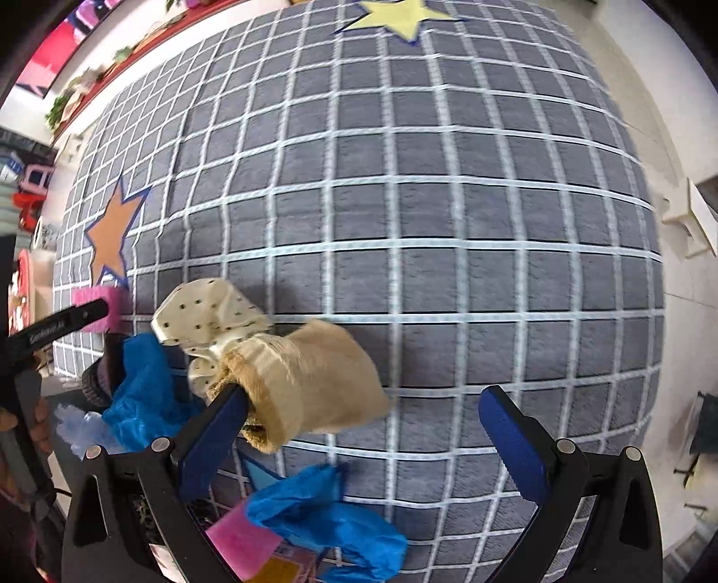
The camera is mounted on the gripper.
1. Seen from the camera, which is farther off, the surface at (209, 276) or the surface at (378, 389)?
The surface at (209, 276)
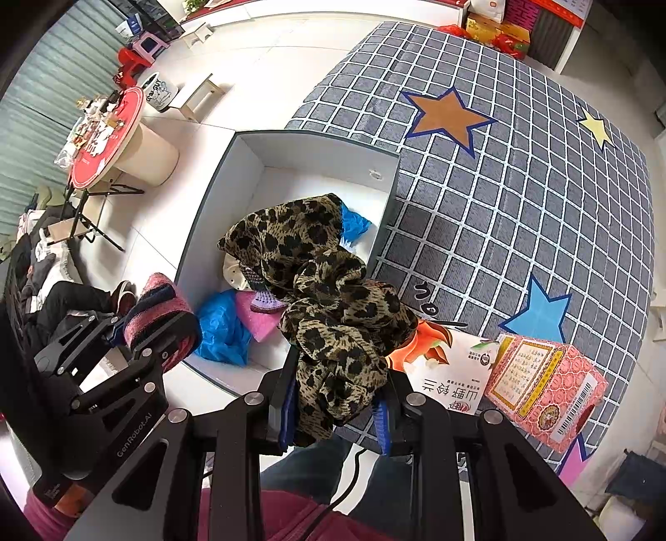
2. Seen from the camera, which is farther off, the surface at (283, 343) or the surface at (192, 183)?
The surface at (192, 183)
